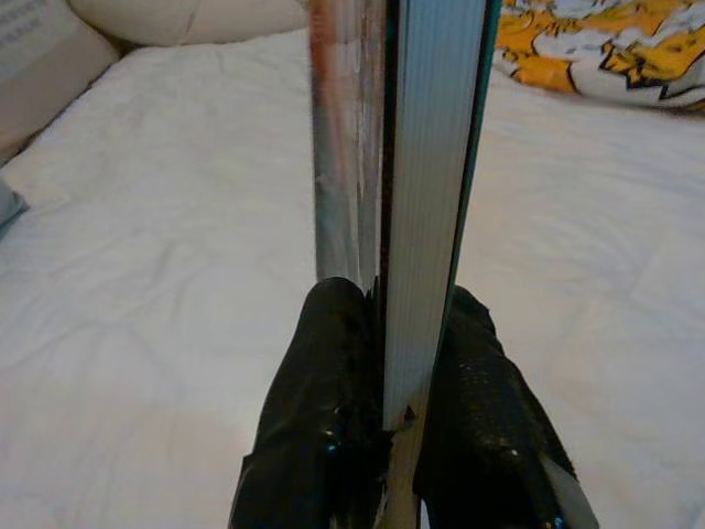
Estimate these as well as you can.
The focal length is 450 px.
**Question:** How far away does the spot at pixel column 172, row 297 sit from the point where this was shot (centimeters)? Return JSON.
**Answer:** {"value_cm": 38}

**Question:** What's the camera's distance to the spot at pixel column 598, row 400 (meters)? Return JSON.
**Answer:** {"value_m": 0.28}

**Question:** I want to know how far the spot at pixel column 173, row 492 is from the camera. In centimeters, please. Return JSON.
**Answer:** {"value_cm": 26}

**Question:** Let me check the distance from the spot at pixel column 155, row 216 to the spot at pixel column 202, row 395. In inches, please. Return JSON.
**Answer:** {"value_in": 10}

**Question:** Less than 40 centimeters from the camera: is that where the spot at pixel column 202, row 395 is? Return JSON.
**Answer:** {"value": true}

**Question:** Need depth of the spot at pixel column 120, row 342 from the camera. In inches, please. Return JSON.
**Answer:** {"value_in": 13}

